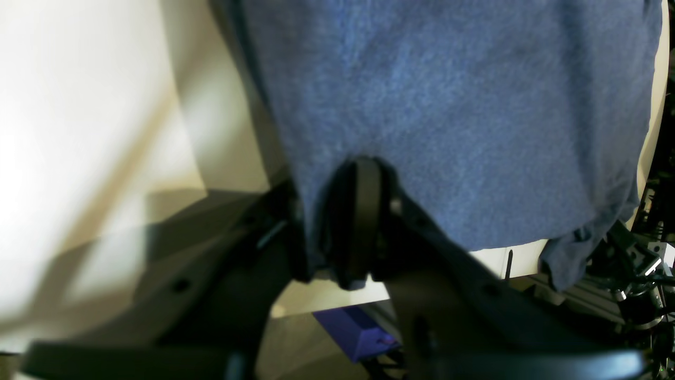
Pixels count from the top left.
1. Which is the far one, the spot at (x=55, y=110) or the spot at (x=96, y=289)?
the spot at (x=96, y=289)
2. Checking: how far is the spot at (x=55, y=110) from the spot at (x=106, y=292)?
5.8 cm
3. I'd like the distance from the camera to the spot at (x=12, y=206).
7.0 cm
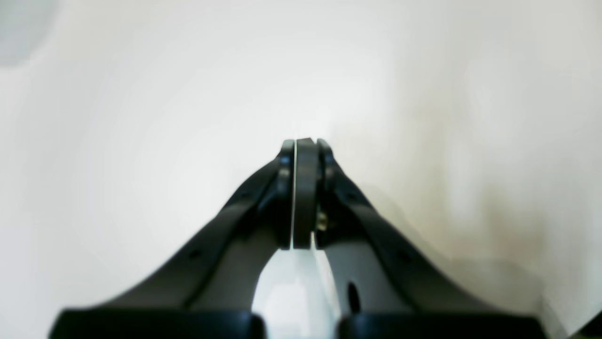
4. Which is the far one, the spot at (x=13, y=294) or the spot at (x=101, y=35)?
the spot at (x=101, y=35)
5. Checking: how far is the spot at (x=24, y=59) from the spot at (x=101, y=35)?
7.4 cm
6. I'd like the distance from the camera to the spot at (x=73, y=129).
19.8 cm
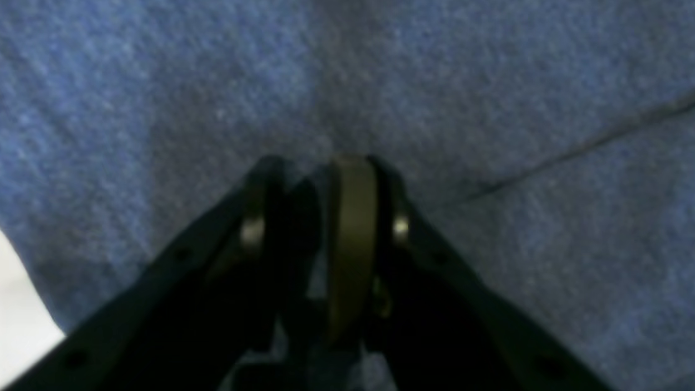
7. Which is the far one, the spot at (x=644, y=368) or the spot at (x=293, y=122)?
the spot at (x=644, y=368)
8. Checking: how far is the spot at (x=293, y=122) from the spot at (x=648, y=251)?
11.5 cm
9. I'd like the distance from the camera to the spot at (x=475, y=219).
12.8 cm
